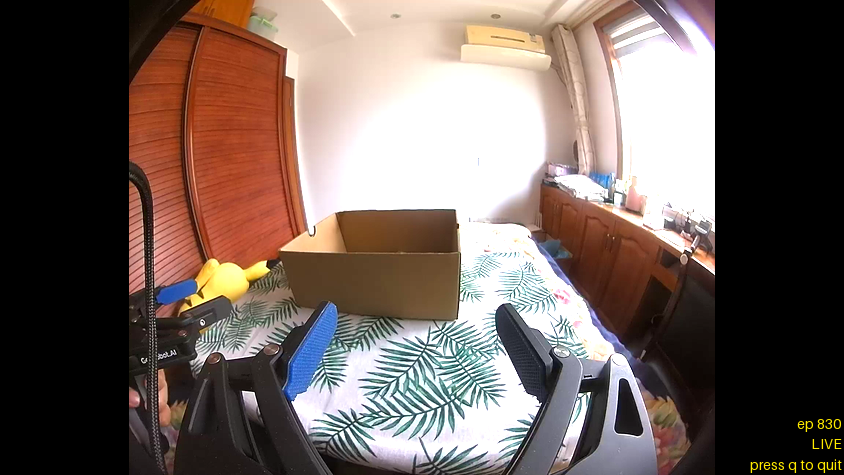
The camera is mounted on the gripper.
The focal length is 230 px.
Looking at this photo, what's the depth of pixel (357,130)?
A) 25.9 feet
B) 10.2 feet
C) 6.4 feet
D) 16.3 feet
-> C)
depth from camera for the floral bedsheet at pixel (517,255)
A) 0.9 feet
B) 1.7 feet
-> B)
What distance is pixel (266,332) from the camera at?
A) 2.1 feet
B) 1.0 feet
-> B)
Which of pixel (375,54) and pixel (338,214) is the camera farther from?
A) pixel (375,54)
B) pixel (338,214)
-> A)
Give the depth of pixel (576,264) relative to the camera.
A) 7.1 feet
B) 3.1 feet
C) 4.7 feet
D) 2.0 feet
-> C)
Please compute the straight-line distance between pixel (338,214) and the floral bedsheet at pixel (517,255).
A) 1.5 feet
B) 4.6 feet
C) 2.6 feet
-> A)
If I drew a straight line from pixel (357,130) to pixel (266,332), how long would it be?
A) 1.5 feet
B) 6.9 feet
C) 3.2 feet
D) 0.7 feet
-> B)
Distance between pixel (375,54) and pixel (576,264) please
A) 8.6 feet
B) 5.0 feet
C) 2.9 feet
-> A)
